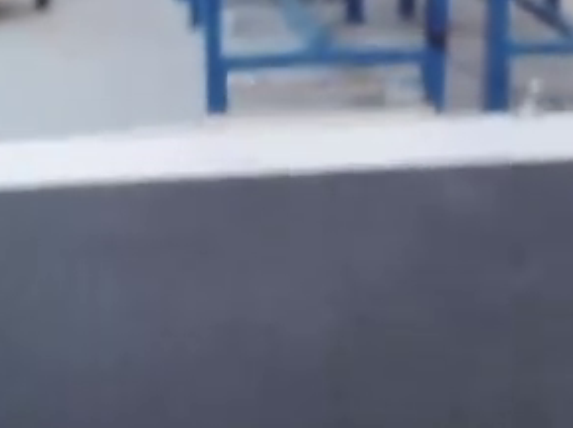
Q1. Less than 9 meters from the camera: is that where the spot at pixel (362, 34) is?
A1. yes

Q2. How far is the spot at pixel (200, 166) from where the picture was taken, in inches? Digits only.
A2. 39.7

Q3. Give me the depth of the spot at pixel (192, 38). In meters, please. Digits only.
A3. 3.791

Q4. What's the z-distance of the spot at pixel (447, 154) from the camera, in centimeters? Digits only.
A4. 103.8

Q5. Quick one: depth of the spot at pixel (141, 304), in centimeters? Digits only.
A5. 76.6

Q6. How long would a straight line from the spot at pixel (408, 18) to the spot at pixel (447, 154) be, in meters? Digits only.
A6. 3.154

